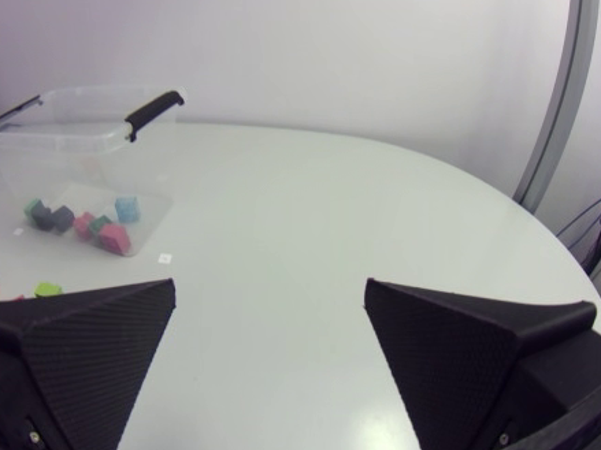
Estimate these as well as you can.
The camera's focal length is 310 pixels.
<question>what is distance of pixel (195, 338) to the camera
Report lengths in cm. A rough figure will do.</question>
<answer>29 cm.</answer>
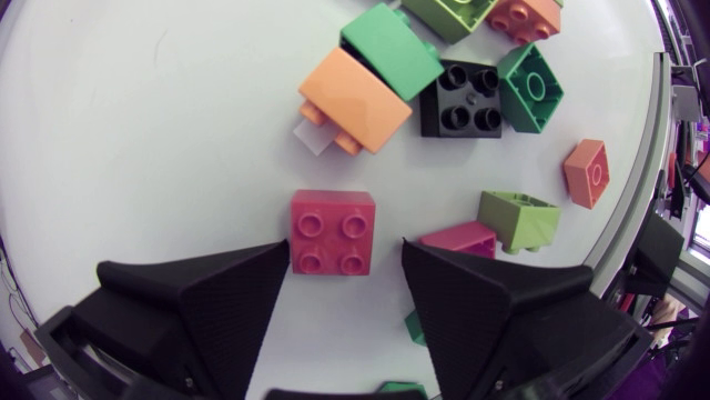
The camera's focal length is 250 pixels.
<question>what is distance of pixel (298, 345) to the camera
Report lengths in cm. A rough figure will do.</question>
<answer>13 cm.</answer>
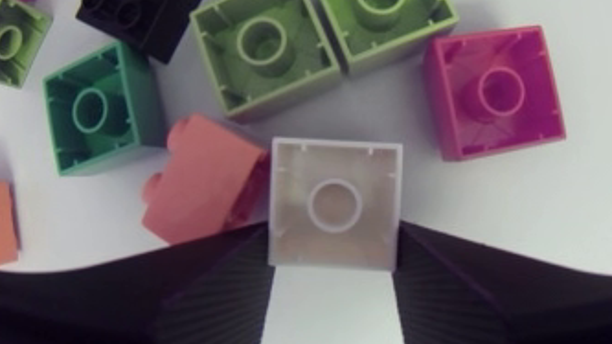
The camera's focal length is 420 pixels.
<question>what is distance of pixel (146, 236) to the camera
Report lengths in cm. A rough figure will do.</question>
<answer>13 cm.</answer>
